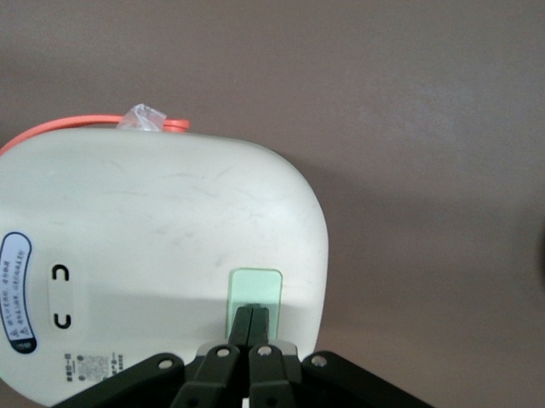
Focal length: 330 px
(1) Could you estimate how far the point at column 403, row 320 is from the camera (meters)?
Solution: 0.368 m
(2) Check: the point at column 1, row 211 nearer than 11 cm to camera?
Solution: No
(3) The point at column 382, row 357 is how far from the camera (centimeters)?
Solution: 37.6 cm
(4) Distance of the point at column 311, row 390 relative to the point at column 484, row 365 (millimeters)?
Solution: 393 mm
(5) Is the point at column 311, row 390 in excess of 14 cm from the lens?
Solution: No
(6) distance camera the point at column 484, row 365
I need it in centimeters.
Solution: 38.3 cm
